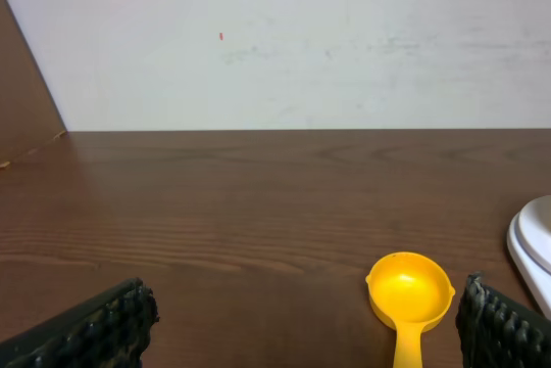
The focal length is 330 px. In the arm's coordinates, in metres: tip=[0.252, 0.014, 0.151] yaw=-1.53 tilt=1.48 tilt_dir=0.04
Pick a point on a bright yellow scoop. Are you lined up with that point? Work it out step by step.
Bright yellow scoop: at (411, 290)
Going straight down, the gripper lands: below the picture
Gap right in the picture ~ 0.080 m
Gap up in the picture ~ 0.129 m
Picture right, in the arm's axes = (cos(yaw), sin(yaw)) = (cos(-1.53), sin(-1.53)) = (0.041, -0.999)
Picture up, in the arm's axes = (-sin(yaw), cos(yaw)) = (0.999, 0.041)
Move = gap right * picture right + gap up * picture up = 0.080 * (0.041, -0.999) + 0.129 * (0.999, 0.041) = (0.132, -0.075) m
Target = tip + move = (0.252, 0.014) + (0.132, -0.075) = (0.384, -0.061) m
Distance to move = sqrt(0.132**2 + (-0.075)**2) = 0.152 m
Lined up (within 0.02 m)? 0.152 >= 0.02, so no
